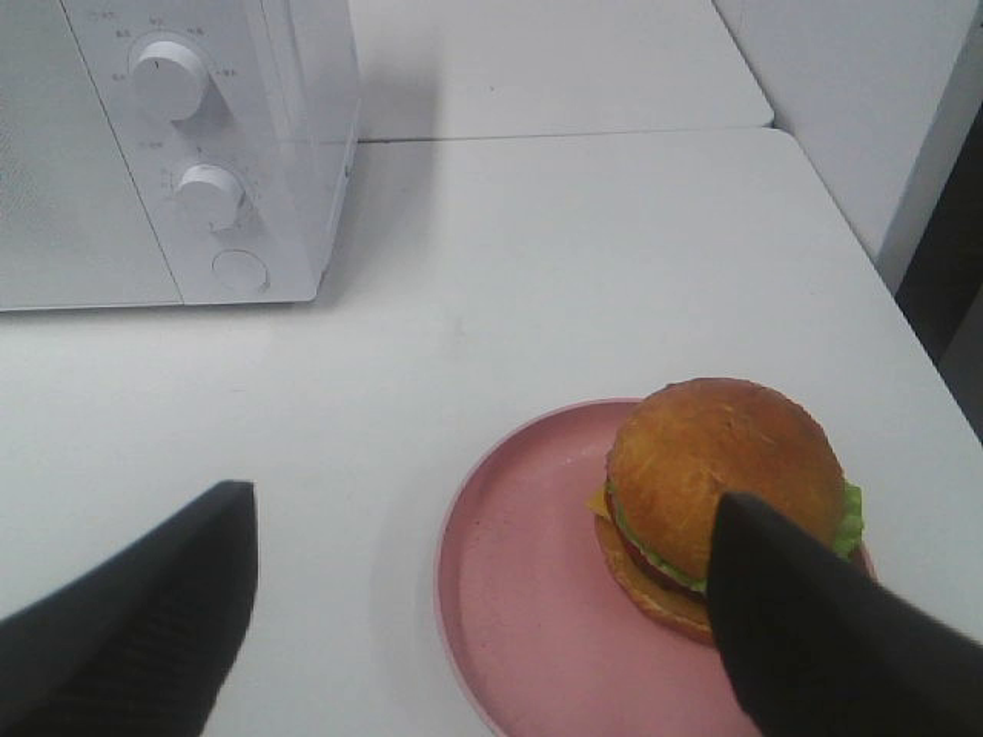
Q: how much up/down does the arm need to go, in the gripper frame, to face the pink plate seen at (515,601) straight on
I need it in cm. Round it. Reply in plain English.
A: Jog 18 cm down.
Q: How far to go forward till I'm level with the pink plate seen at (515,601)? I need it in cm. Round it. Reply in plain English.
A: 20 cm more.
Q: Is the pink plate seen at (515,601) located at the right of the gripper, in this picture?
A: Yes.
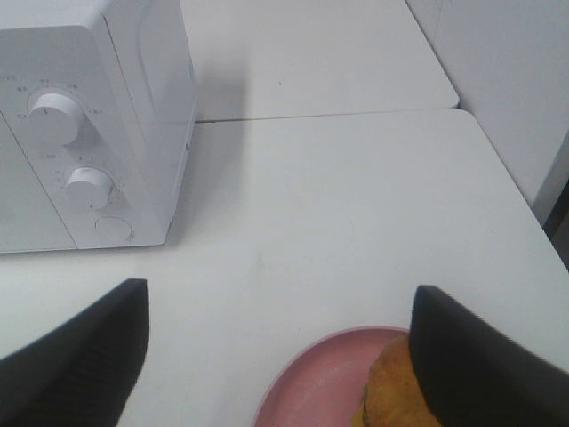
Q: how much up/down does the arm need to go, in the gripper frame, to face the burger seen at (387,391) straight on
I need it in cm. Round it. Reply in plain English.
A: Jog 14 cm down.
Q: How far to go forward till I'm level with the burger seen at (387,391)? I need it in cm. Round it. Reply in plain English.
A: 12 cm more.
Q: Is the burger seen at (387,391) located at the right of the gripper, in this picture?
A: Yes.
